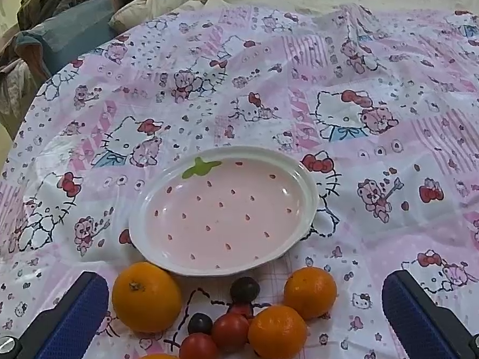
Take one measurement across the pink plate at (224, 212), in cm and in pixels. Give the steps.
True size ≈ 19.7 cm
Edges: (131, 239), (314, 183)
Size in the image = √((314 - 131)² + (239 - 183)²) = 191 px
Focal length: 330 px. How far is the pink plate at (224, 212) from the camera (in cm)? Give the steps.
Distance = focal length × true size / size in the image = 330 × 19.7 / 191 = 34.0 cm
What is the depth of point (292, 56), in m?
0.568
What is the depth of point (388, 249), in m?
0.290
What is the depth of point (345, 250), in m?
0.302
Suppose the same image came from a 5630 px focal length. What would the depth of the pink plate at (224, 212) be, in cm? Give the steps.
Distance = focal length × true size / size in the image = 5630 × 19.7 / 191 = 580.7 cm
